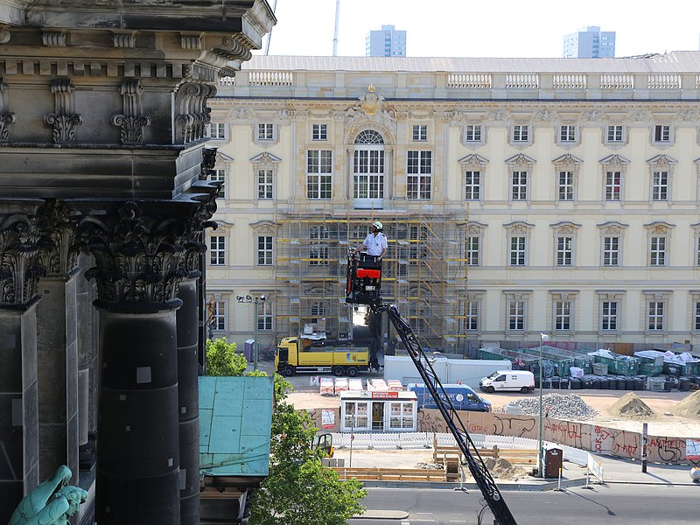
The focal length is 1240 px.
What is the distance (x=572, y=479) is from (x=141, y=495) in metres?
48.7

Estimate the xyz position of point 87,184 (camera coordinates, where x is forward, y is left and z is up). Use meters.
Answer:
(14.54, 3.09, 0.92)

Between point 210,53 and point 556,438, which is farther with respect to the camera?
point 556,438

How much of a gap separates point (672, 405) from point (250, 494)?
170ft

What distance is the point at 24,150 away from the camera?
14359 millimetres

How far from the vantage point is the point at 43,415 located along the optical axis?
54.9 feet

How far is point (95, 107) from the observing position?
47.5 ft

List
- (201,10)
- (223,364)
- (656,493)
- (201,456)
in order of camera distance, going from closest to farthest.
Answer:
1. (201,10)
2. (201,456)
3. (223,364)
4. (656,493)

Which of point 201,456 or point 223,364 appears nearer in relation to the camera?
point 201,456

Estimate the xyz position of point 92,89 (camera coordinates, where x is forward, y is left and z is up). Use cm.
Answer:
(1447, 302, 202)

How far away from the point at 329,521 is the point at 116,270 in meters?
23.7

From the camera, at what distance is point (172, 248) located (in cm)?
1500

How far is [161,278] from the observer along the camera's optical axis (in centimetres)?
1496

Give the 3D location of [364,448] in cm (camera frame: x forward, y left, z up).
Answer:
(6638, -77, -997)

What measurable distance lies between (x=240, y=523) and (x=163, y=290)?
498 inches

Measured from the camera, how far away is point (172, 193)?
1478 centimetres

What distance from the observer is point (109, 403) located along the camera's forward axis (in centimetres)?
1498

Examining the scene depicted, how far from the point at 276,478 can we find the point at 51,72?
24669mm

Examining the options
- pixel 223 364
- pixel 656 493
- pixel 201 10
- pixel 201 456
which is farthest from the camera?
pixel 656 493

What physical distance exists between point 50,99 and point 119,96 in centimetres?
80

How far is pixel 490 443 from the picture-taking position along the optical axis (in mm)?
67175

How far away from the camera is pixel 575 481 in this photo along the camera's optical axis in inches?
2397
